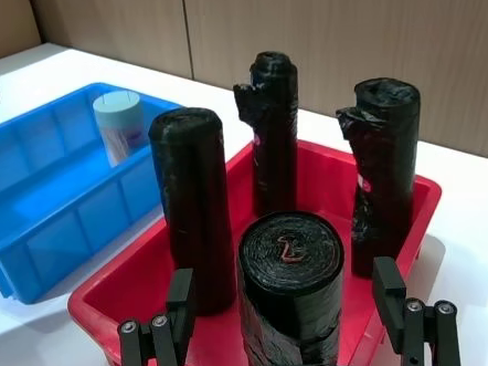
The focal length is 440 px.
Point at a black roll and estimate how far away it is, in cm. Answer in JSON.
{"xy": [186, 134], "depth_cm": 25.6}
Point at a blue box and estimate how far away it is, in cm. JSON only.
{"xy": [24, 199], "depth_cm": 45.2}
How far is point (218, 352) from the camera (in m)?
0.312
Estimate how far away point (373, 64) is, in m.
0.537
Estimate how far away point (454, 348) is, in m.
0.125
